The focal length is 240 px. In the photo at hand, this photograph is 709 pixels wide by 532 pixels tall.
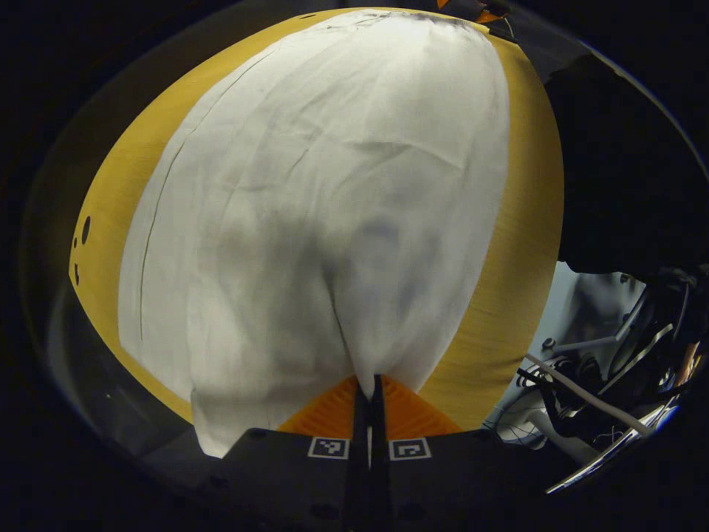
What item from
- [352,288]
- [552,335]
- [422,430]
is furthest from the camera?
[552,335]

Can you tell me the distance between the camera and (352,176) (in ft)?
0.504

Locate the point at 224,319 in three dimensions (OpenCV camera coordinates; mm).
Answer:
(-99, 45, 155)

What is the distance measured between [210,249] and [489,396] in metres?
0.269

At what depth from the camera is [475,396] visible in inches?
5.97

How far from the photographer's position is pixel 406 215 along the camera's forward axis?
152 mm

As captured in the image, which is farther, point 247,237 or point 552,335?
point 552,335

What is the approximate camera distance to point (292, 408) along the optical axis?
15.5 centimetres

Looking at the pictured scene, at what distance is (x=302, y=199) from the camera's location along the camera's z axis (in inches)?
6.11

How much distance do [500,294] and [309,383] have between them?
0.166 metres

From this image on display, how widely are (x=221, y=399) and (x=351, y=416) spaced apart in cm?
14.2

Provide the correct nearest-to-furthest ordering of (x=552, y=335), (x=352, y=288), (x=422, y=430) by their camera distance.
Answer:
(x=422, y=430), (x=352, y=288), (x=552, y=335)

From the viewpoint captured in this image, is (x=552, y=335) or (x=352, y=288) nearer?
(x=352, y=288)

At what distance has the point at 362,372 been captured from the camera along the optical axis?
5.60 inches

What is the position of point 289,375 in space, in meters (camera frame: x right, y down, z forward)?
(-0.050, 0.091, 0.153)

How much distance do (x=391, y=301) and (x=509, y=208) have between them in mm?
132

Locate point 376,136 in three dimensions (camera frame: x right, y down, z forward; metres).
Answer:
(0.015, -0.113, 0.156)

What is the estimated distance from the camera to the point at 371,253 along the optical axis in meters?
0.149

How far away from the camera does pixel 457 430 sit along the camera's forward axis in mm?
69

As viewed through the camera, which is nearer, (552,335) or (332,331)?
(332,331)

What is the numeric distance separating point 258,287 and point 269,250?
31 millimetres

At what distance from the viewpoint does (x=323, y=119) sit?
0.160m
